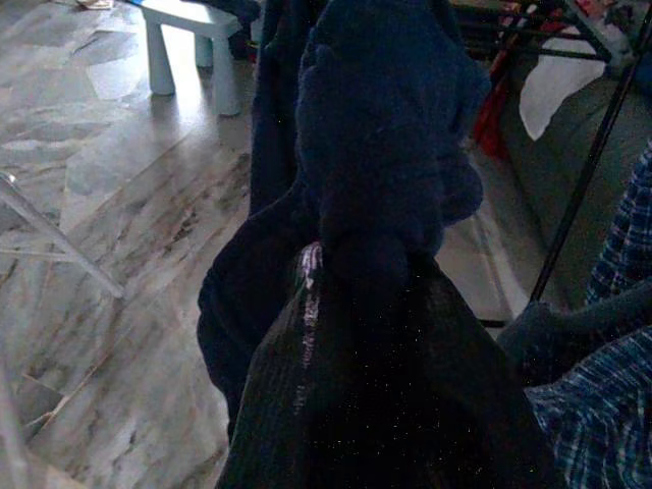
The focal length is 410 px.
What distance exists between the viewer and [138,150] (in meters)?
1.207

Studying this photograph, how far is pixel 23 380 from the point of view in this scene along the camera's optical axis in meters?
0.779

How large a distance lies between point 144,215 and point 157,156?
9.14 inches

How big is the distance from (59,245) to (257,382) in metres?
0.769

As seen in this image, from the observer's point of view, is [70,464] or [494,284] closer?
[70,464]

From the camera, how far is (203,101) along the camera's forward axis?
139.2 centimetres

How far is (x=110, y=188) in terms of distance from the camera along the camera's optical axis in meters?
1.100

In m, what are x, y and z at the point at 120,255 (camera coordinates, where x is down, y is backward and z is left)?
(0.036, -0.971, 0.487)

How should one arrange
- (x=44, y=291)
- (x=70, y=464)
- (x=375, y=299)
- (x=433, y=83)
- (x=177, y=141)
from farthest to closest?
(x=177, y=141), (x=44, y=291), (x=70, y=464), (x=433, y=83), (x=375, y=299)

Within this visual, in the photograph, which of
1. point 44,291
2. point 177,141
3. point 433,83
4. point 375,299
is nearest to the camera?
point 375,299

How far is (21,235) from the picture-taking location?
97.9cm

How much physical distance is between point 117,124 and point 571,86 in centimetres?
123.4

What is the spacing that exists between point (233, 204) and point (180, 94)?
0.562 m

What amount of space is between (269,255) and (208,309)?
2.6 centimetres

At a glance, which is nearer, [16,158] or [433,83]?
[433,83]

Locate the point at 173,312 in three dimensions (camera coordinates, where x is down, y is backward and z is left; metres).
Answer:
(0.156, -0.891, 0.332)

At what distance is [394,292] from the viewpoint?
2.65 inches

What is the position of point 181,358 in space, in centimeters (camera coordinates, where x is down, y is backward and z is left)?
(23.7, -82.9, 29.2)

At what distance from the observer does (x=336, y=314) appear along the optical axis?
0.208ft

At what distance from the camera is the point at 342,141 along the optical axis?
79 millimetres

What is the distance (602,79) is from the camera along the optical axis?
2.724 feet

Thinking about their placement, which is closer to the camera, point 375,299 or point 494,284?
point 375,299

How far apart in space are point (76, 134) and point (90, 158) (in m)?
0.123
